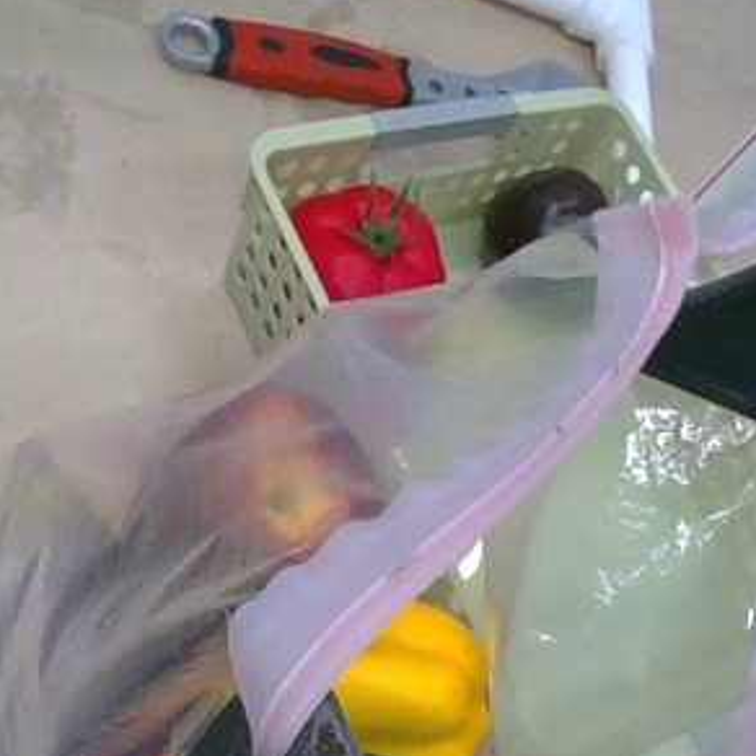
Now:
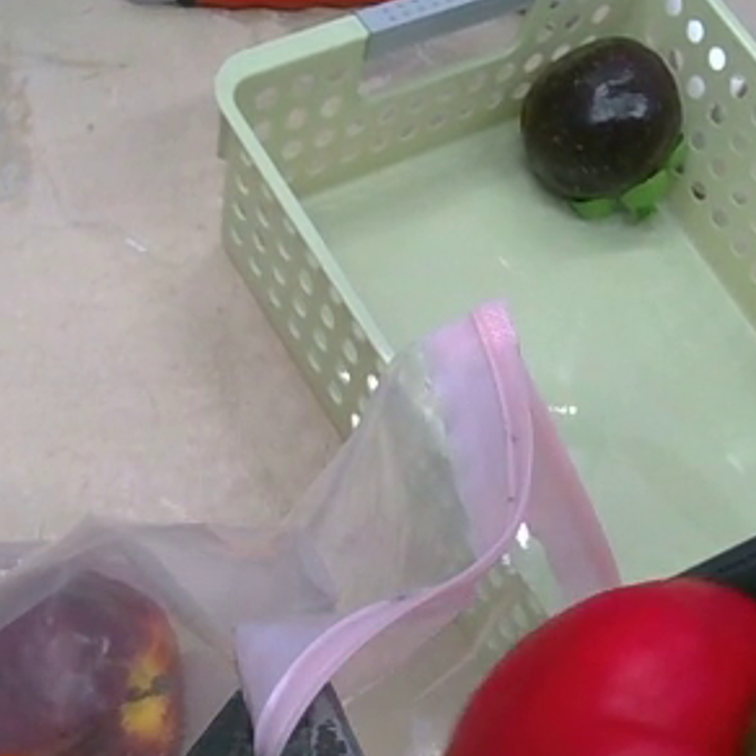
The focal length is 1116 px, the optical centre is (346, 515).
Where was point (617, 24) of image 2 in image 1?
[571, 158]
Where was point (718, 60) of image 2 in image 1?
[648, 201]
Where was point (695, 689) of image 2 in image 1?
moved
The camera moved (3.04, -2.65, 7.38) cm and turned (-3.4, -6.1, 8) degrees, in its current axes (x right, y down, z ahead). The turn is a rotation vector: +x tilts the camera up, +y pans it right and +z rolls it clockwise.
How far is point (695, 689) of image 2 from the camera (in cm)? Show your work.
Match in image 1: it moved, so can't triangulate
Depth ≈ 15.8 cm
